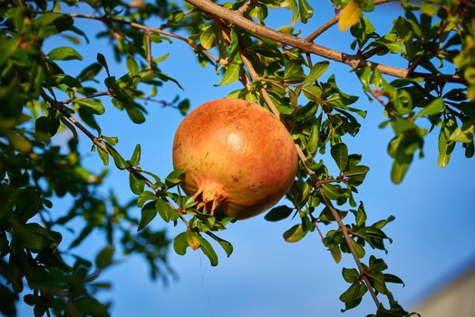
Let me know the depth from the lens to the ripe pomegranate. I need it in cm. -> about 55.0 cm
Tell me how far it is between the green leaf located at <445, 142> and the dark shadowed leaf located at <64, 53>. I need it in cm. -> about 29.4 cm
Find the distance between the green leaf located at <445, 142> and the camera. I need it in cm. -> about 59.0 cm
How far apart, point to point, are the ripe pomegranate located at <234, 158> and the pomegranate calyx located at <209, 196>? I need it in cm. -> about 3.4 cm
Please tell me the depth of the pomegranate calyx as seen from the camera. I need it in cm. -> about 56.1 cm
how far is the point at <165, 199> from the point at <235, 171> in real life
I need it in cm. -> about 7.3 cm
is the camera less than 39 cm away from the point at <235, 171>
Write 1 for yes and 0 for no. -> 0
